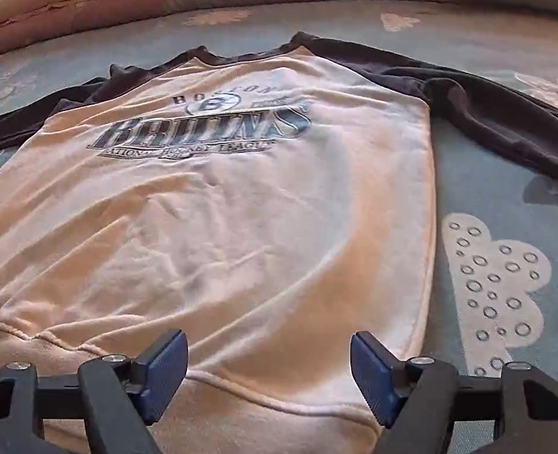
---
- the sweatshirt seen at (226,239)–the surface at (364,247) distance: 4 inches
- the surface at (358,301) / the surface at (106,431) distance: 7 inches
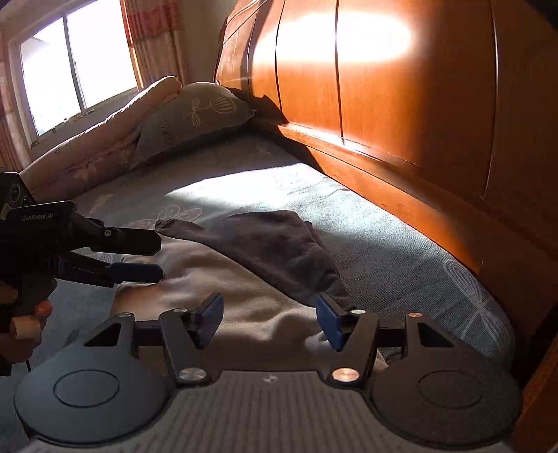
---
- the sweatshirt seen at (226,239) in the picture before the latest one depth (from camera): 11 inches
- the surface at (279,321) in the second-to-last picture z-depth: 9 inches
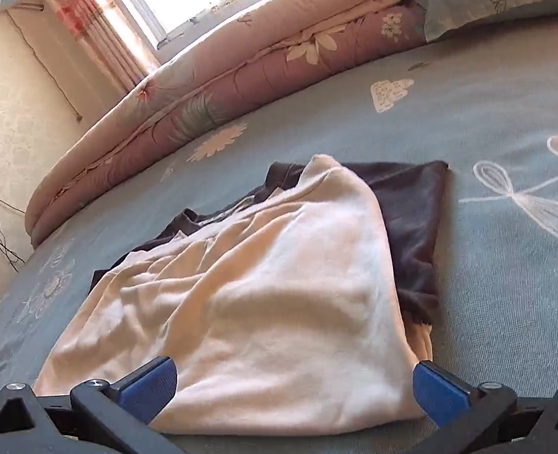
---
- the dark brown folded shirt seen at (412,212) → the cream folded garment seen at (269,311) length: 5 inches
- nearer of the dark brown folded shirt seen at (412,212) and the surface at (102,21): The dark brown folded shirt seen at (412,212)
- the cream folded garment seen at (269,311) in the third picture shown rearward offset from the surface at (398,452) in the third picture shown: 4 inches
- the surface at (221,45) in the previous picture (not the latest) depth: 46 inches
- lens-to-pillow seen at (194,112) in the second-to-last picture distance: 29 inches
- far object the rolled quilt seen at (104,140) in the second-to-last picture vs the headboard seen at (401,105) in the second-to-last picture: The rolled quilt
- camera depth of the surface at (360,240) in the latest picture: 10 inches
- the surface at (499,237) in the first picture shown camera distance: 10 inches
